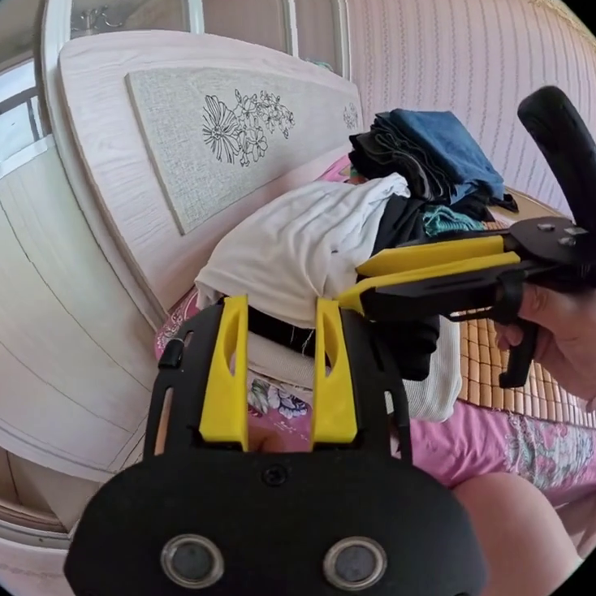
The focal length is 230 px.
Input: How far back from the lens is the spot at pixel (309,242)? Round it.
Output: about 21 cm
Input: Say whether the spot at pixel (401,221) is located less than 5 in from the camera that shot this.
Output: no
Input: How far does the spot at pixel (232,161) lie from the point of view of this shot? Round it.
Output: about 49 cm
